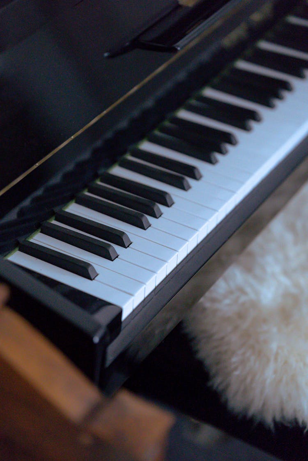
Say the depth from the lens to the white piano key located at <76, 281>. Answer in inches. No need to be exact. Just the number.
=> 37
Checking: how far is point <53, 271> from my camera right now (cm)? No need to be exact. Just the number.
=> 95
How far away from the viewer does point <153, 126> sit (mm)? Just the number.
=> 1184
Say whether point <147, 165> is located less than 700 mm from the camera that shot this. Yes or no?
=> no
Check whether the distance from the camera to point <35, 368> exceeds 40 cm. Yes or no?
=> yes
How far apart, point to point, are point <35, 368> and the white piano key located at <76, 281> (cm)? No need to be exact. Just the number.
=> 17
